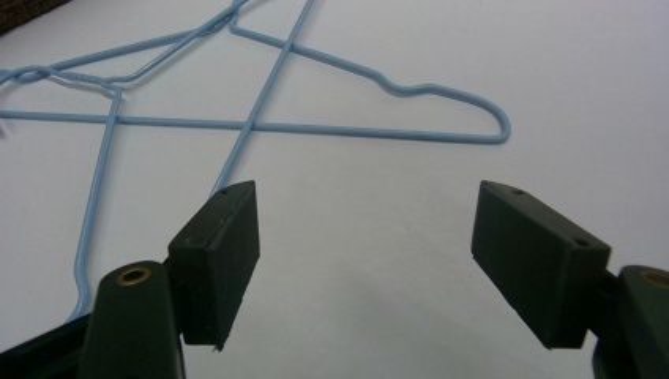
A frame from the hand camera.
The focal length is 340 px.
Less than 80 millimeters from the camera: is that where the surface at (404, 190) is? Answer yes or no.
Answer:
No.
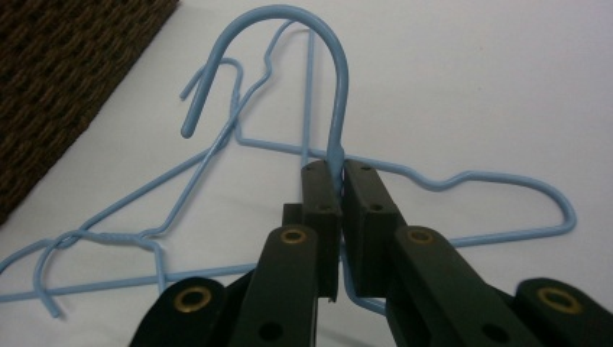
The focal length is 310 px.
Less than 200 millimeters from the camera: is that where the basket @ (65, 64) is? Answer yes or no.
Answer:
No.
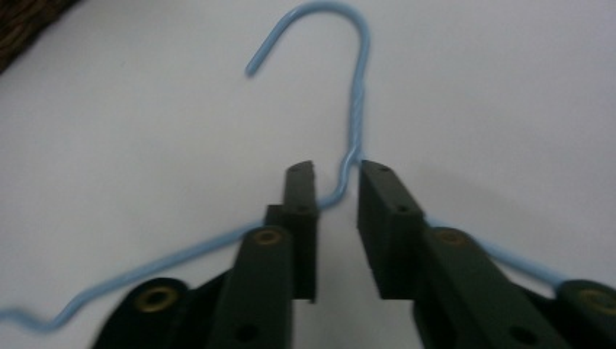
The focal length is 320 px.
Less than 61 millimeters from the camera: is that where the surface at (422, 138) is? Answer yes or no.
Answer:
No.
